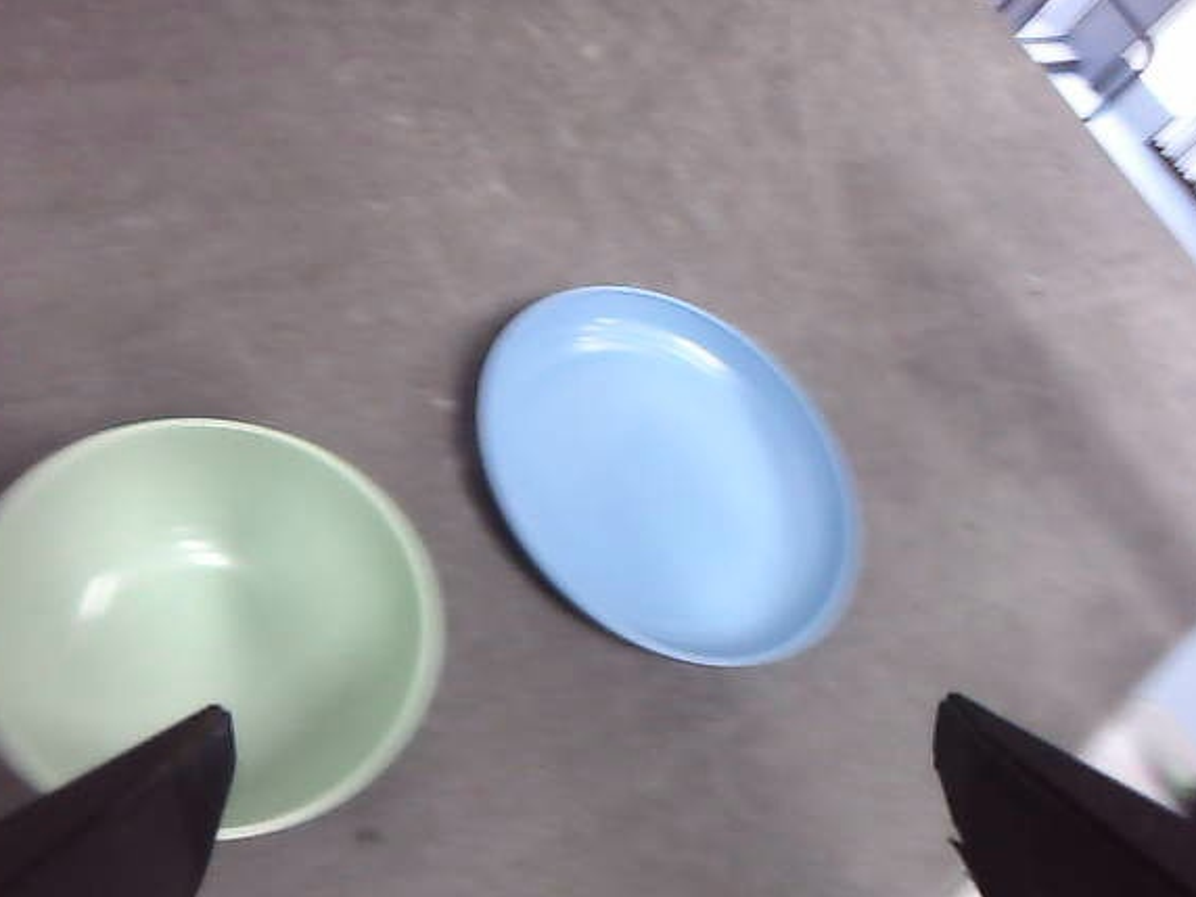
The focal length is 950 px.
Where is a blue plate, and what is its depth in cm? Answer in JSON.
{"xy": [663, 471], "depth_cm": 47.2}
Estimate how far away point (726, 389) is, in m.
0.52
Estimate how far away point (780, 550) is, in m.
0.48
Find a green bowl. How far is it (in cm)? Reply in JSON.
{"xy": [170, 569], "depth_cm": 35.4}
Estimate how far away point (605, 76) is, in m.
0.61
